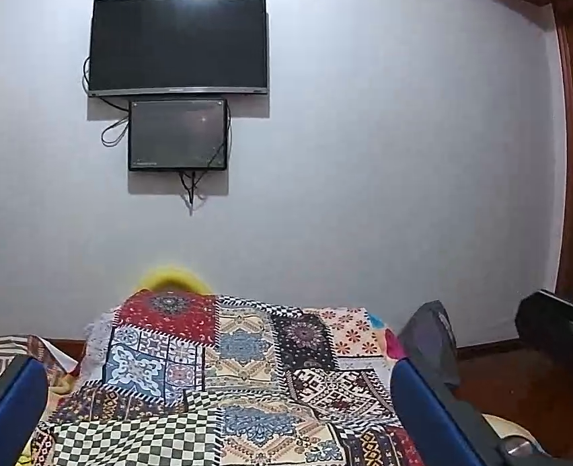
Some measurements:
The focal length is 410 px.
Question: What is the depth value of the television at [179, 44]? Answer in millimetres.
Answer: 1477 millimetres

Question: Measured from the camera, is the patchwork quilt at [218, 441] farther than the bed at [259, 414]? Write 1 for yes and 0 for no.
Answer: 0

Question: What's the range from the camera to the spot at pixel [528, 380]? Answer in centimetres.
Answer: 180.0 centimetres

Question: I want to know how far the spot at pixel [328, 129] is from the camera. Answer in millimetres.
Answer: 1709 millimetres

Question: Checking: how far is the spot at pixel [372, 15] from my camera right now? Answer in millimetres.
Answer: 1679 millimetres

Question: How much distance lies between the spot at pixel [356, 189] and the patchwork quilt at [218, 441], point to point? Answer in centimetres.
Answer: 140.3 centimetres

